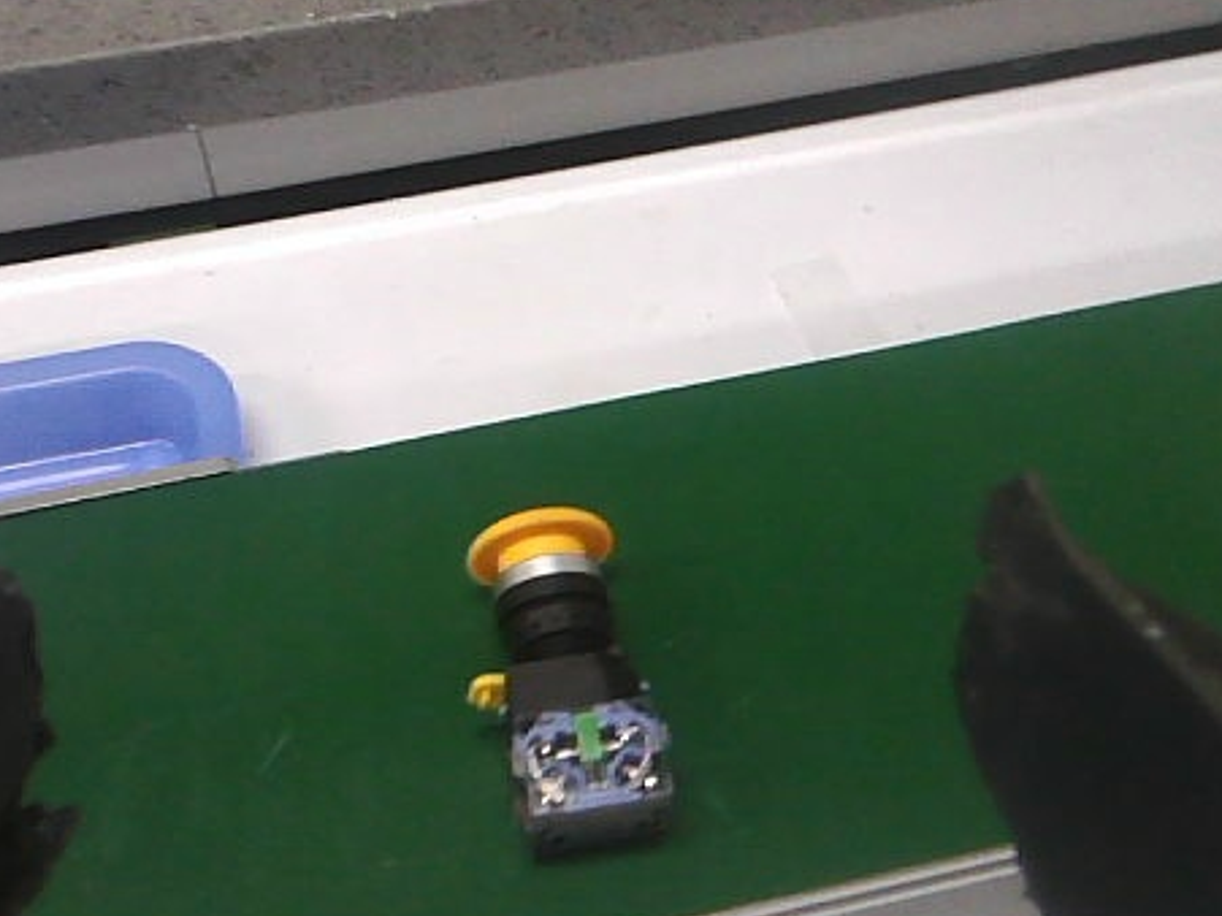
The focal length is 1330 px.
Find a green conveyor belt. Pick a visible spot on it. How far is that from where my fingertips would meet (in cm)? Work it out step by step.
Where the fingertips would meet: at (495, 718), depth ≈ 11.6 cm
Green conveyor belt: at (266, 638), depth ≈ 34.7 cm
Ahead = object depth - fingertip depth = 34.7 - 11.6 = 23.1 cm
Right of the fingertips ≈ -6.0 cm
Down from the fingertips ≈ 4.5 cm
Distance = √(ahead² + right² + down²) = √(23.1² + (-6.0)² + 4.5²) = 24.3 cm
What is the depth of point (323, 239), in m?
0.524
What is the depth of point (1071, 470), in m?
0.371
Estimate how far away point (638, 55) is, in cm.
49.9
